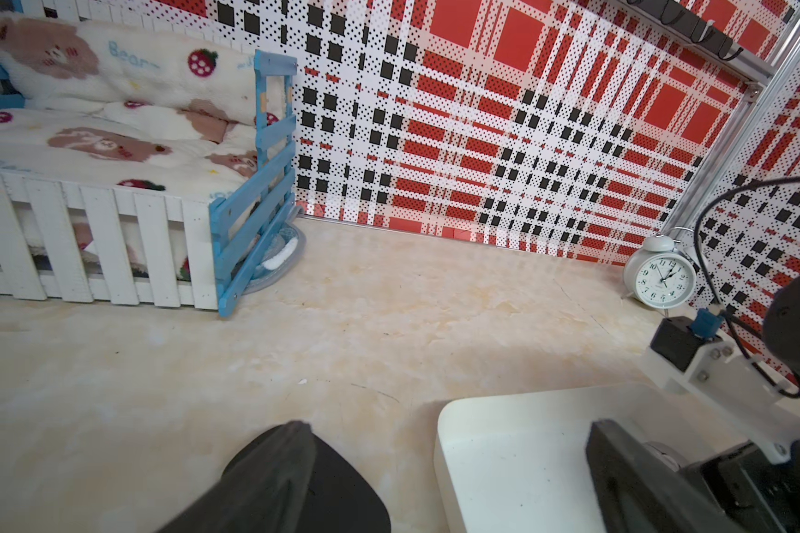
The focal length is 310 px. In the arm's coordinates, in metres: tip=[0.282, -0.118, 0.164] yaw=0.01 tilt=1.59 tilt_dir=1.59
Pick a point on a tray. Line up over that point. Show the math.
Tray: pixel (517, 468)
Where the gripper would land: below the image
Error right in the image ≈ 0.107 m
Error up in the image ≈ 0.102 m
Image right, in the arm's axes = (cos(yaw), sin(yaw)) = (cos(0.01), sin(0.01)) = (1.000, 0.010)
Image up, in the arm's axes = (-sin(yaw), cos(yaw)) = (-0.010, 1.000)
Move = error right × image right + error up × image up = 0.107 × (1.000, 0.010) + 0.102 × (-0.010, 1.000) = (0.106, 0.103) m
Goal = tip + move = (0.282, -0.118) + (0.106, 0.103) = (0.388, -0.015) m
Length of the move = √(0.106² + 0.103²) = 0.148 m
Lined up already (within 0.02 m)? 0.148 ≥ 0.02, so no
